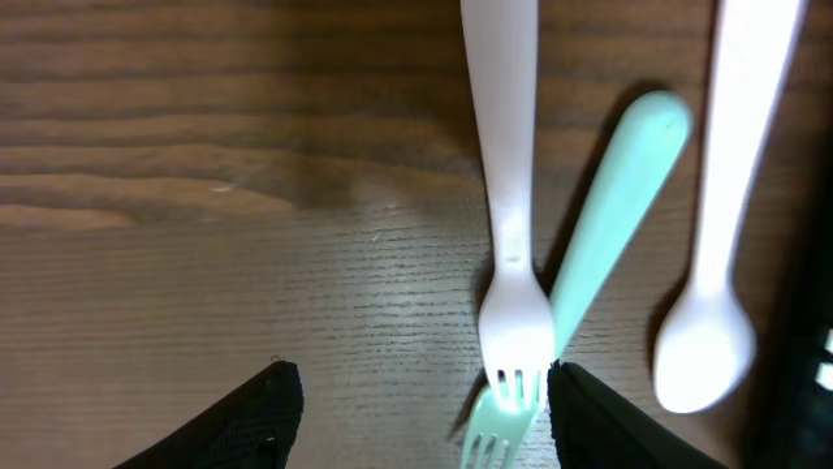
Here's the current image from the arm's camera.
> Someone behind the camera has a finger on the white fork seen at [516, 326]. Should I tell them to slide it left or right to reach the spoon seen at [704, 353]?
Right
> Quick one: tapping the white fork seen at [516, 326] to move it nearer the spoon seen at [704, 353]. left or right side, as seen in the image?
Left
